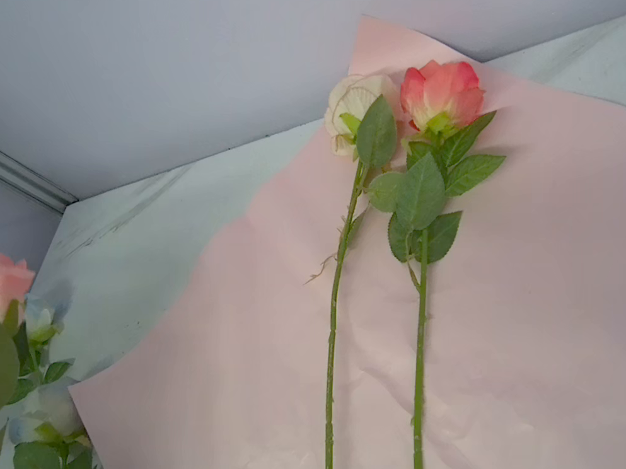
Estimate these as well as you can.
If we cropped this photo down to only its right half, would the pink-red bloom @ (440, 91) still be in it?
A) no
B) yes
B
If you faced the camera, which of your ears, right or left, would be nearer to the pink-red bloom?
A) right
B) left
B
